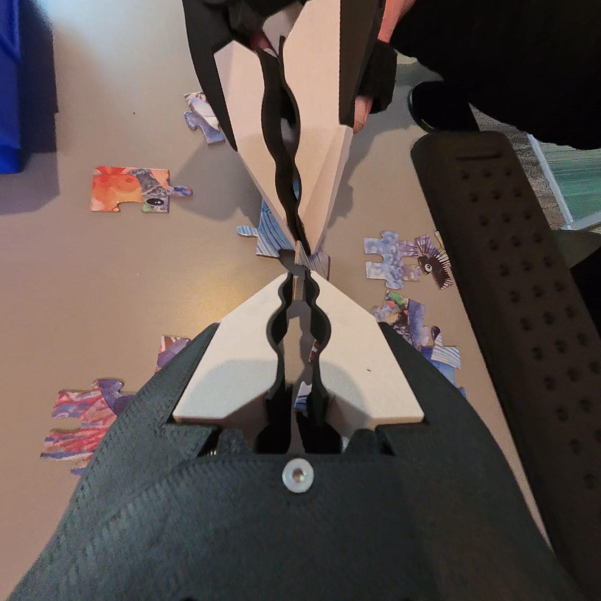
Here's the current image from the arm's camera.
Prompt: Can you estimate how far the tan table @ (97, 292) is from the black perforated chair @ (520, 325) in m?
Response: Roughly 0.291 meters

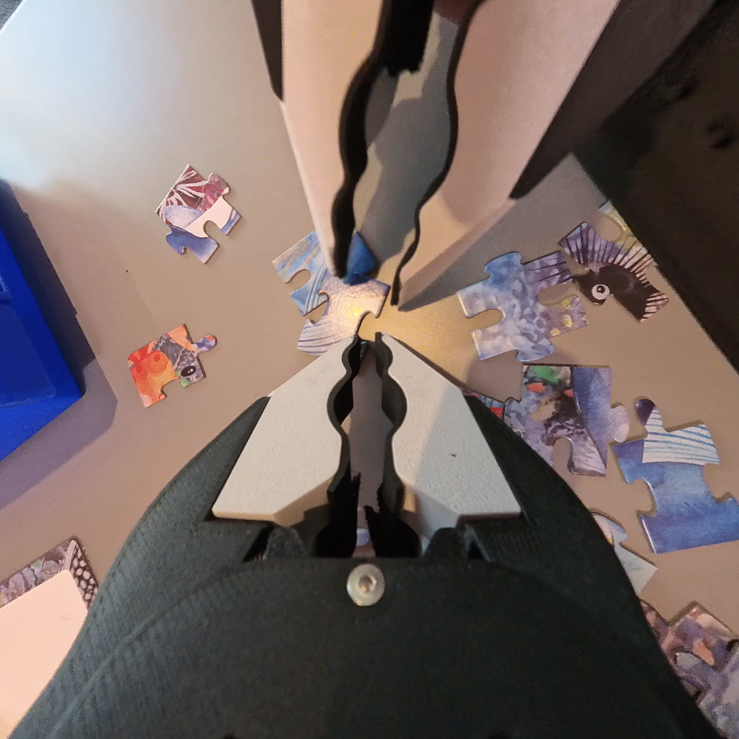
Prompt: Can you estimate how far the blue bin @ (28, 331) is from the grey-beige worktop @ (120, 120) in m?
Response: Roughly 0.137 meters

